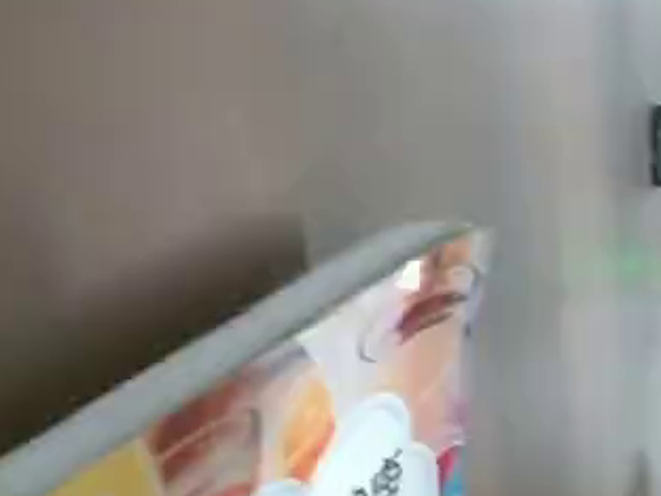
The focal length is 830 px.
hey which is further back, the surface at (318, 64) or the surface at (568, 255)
Probably the surface at (568, 255).
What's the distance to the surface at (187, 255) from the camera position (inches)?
Estimated at 7.8 in.
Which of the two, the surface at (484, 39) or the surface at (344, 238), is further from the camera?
The surface at (484, 39) is further away.
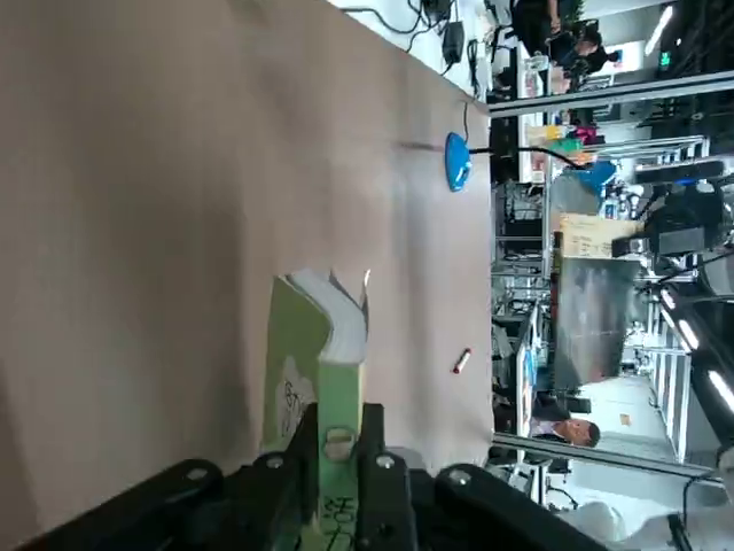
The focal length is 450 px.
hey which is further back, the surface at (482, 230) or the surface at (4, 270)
Probably the surface at (482, 230).
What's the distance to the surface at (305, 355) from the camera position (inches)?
Estimated at 7.0 in.
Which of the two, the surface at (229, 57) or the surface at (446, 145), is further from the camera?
The surface at (446, 145) is further away.
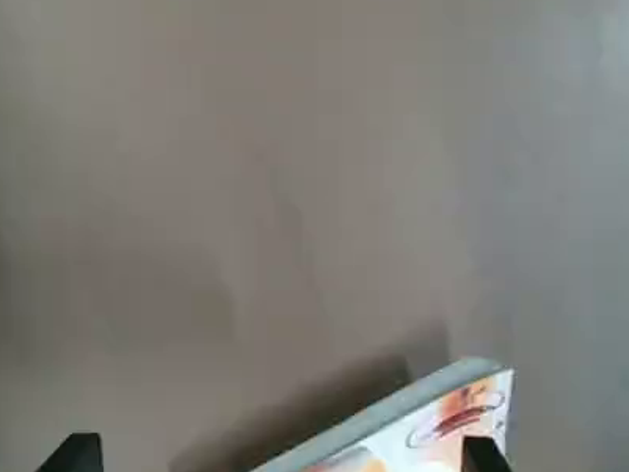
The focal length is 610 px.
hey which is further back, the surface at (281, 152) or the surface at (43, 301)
Probably the surface at (281, 152).
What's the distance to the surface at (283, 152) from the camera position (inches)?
Estimated at 11.0 in.
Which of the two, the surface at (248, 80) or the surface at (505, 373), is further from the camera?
The surface at (505, 373) is further away.
